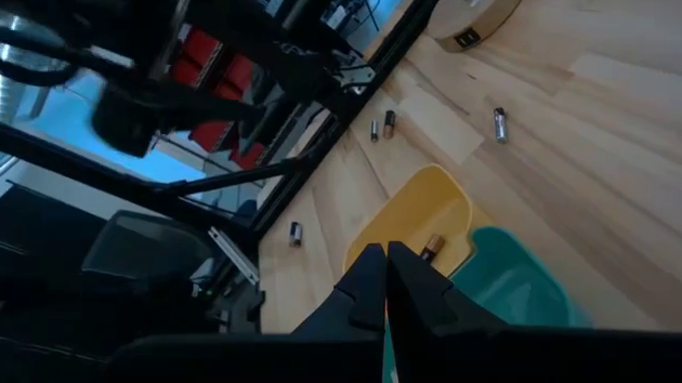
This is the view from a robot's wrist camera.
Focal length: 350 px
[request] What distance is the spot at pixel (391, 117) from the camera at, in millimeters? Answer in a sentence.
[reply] The camera sees the spot at pixel (391, 117) at a depth of 555 millimeters.
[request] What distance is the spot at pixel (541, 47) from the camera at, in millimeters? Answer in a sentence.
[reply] The camera sees the spot at pixel (541, 47) at a depth of 379 millimeters.
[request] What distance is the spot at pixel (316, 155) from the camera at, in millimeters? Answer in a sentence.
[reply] The camera sees the spot at pixel (316, 155) at a depth of 701 millimeters.
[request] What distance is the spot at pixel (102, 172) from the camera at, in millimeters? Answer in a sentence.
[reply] The camera sees the spot at pixel (102, 172) at a depth of 634 millimeters.
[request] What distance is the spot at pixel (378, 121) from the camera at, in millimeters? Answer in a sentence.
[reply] The camera sees the spot at pixel (378, 121) at a depth of 596 millimeters.
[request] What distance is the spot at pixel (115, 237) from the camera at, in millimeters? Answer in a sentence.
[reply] The camera sees the spot at pixel (115, 237) at a depth of 1934 millimeters.
